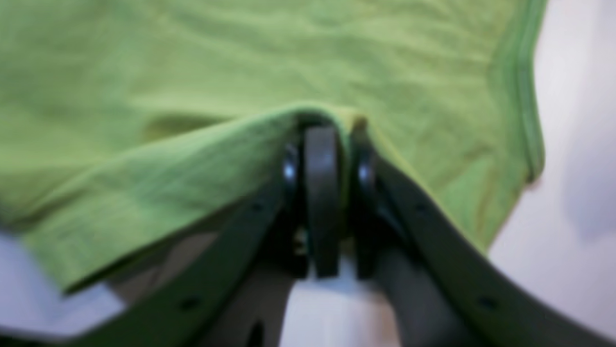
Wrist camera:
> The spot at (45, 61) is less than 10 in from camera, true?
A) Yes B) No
A
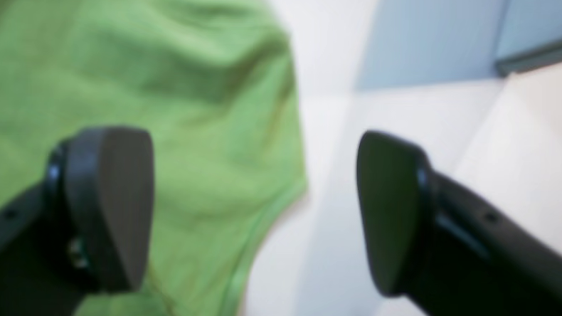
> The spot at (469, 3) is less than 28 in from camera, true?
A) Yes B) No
A
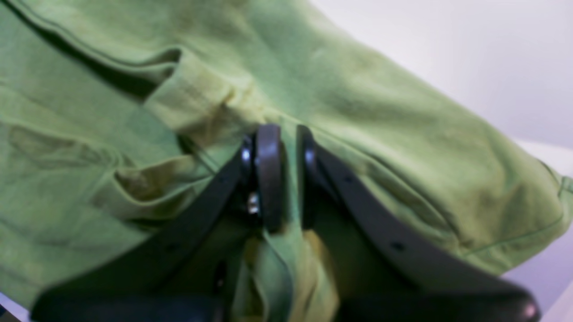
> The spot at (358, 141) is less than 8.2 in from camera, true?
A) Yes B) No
A
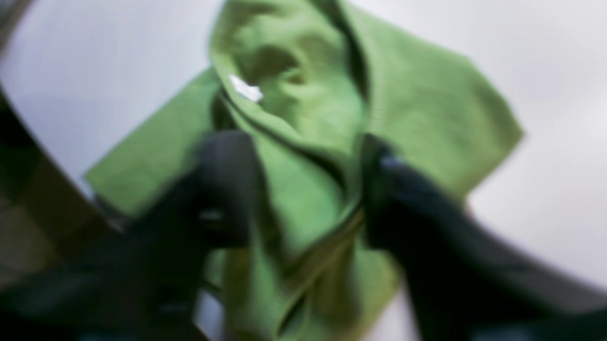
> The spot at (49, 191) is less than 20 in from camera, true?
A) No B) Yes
A
